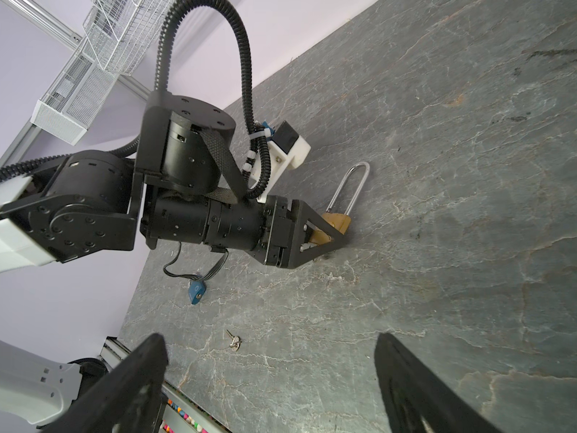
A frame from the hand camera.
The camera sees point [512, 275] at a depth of 21.7 cm.
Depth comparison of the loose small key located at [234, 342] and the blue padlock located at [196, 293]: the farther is the blue padlock.
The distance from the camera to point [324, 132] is 42.9 cm.
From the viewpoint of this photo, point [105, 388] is 6.7 cm away.
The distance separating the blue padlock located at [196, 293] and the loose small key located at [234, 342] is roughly 13.9 cm.
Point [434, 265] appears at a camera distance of 25.4 cm.
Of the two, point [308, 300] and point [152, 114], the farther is point [308, 300].
